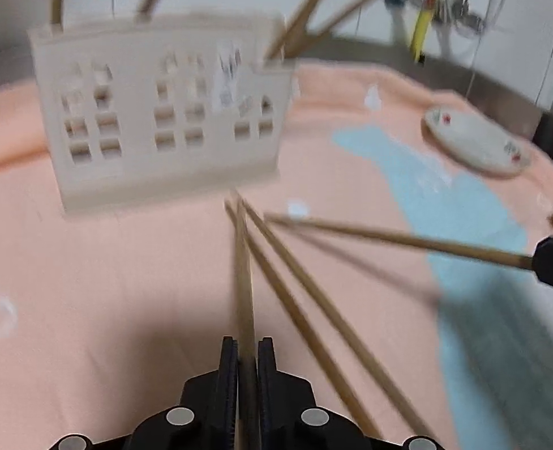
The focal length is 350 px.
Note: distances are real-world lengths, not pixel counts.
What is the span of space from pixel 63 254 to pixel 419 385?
24.3cm

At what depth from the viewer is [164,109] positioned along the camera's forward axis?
0.725 feet

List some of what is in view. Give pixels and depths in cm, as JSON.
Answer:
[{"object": "cream utensil holder", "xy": [160, 119], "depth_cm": 22.4}, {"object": "brown chopstick", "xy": [243, 267], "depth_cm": 22.1}]

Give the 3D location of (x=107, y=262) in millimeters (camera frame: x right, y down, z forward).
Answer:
(-110, 23, 209)

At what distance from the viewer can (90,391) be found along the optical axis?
5.52 inches

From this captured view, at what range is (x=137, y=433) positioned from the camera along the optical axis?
0.216 ft

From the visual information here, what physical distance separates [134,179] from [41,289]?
10.5cm

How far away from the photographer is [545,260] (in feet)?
0.40

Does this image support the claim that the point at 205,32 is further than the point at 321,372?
Yes

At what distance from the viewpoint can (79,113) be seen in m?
0.19

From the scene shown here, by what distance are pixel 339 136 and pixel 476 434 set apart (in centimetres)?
35.9

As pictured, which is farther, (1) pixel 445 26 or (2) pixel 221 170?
(1) pixel 445 26

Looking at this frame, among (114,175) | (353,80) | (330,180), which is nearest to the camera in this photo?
(114,175)

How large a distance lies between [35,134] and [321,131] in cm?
32.9

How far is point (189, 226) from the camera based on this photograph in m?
0.25

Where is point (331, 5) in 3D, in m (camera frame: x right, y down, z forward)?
(0.080, -0.302, 0.409)

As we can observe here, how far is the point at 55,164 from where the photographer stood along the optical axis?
0.21 meters

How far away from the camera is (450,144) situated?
0.43 meters
